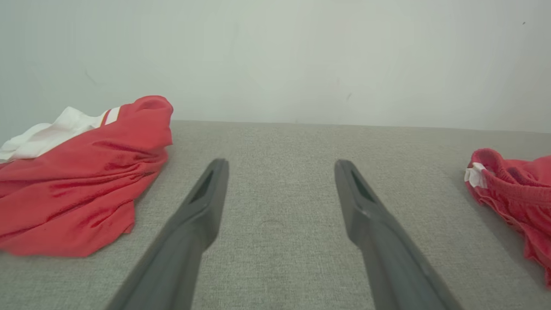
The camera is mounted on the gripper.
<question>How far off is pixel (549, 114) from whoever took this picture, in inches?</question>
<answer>27.9</answer>
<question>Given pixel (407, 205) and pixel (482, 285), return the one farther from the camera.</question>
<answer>pixel (407, 205)</answer>
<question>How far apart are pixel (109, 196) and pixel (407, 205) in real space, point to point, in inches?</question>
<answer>11.5</answer>
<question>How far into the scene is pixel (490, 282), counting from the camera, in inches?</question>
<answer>8.2</answer>
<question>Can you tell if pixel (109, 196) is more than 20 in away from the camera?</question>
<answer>Nope</answer>
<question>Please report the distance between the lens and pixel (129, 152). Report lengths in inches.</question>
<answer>10.3</answer>
